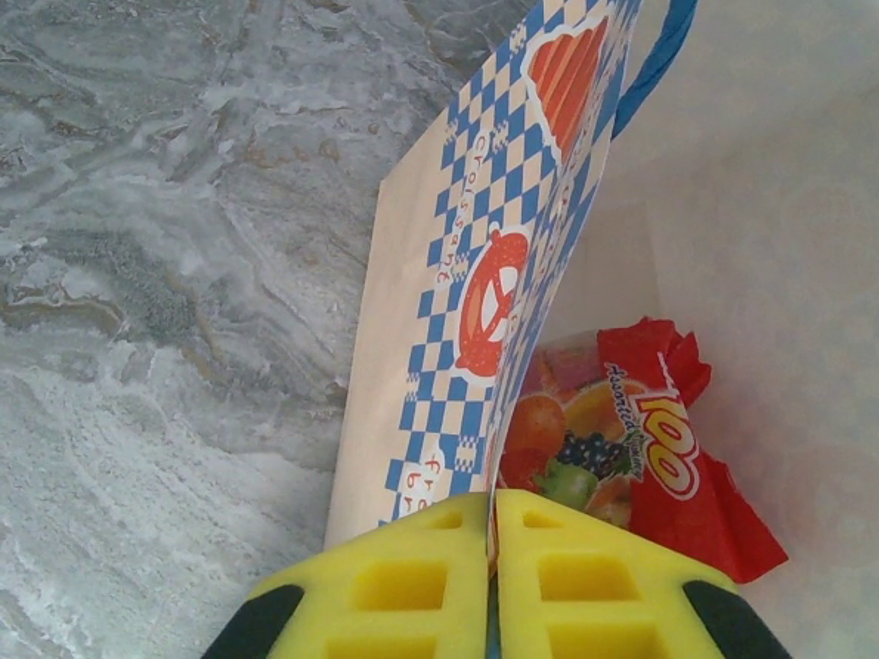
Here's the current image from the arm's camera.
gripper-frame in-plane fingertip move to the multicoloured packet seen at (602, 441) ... Right by 5.5 cm and down by 10.4 cm.
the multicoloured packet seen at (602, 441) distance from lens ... 27.4 cm.
